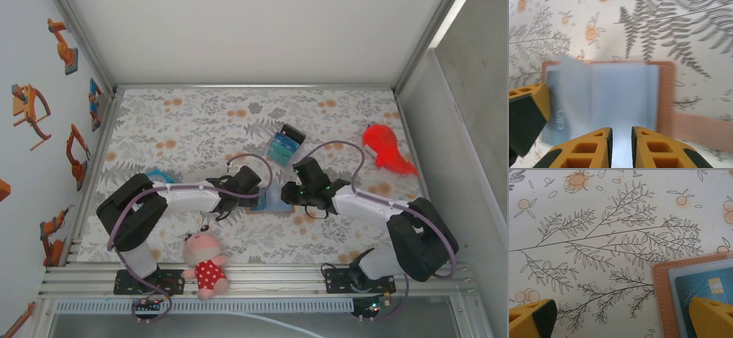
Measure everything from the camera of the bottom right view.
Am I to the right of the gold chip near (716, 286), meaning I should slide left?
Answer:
No.
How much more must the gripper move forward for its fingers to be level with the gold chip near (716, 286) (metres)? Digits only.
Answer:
0.014
